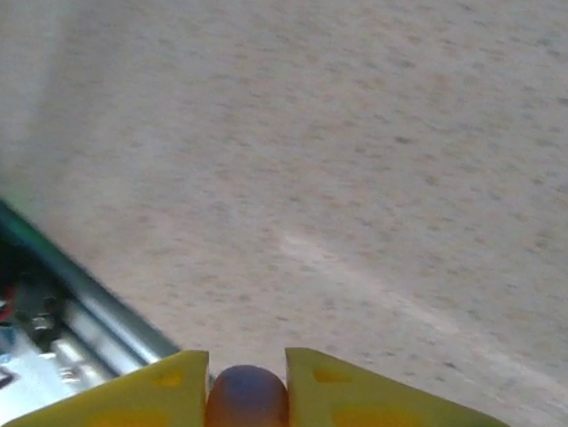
the surface at (327, 219) distance to camera	292 mm
the surface at (464, 356) camera range	259 mm
the surface at (444, 381) depth estimate	266 mm
the surface at (528, 114) depth estimate	232 mm
the surface at (493, 252) depth value	247 mm
the surface at (351, 185) depth (from camera)	281 mm
